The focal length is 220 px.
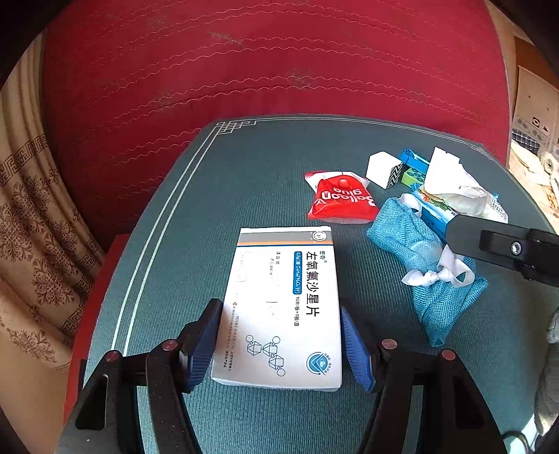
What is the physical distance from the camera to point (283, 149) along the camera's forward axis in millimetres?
286

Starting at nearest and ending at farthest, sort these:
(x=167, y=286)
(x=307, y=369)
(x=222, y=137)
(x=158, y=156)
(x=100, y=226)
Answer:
(x=307, y=369) < (x=167, y=286) < (x=222, y=137) < (x=158, y=156) < (x=100, y=226)

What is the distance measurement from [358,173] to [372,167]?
0.084 feet

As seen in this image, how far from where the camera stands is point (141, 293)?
148 mm

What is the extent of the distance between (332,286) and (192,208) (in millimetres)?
168

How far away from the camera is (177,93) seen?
13.48 inches

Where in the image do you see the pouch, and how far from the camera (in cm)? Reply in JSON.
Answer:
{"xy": [429, 279], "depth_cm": 11.0}

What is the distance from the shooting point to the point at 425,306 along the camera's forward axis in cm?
11.4

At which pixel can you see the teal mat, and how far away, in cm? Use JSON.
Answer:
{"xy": [244, 174], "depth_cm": 24.7}

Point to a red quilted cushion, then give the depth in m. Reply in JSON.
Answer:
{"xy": [244, 70], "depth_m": 0.340}

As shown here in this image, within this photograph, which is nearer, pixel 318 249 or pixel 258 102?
pixel 318 249

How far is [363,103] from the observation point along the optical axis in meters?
0.404

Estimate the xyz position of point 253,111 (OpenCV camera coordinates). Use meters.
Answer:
(-0.060, -0.295, 0.407)

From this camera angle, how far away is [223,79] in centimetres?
34.6

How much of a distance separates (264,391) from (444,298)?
12.2cm

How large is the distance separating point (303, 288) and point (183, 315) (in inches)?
3.53

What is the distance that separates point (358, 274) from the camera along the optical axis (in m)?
0.154

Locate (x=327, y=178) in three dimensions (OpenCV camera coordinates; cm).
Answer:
(4.3, -6.3, 19.1)

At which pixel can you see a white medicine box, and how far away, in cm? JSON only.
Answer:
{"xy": [279, 297], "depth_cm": 10.8}

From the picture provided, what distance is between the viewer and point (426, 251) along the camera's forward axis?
12.3 centimetres

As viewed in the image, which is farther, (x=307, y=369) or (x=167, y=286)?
(x=167, y=286)

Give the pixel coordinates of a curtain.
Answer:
(31, 227)
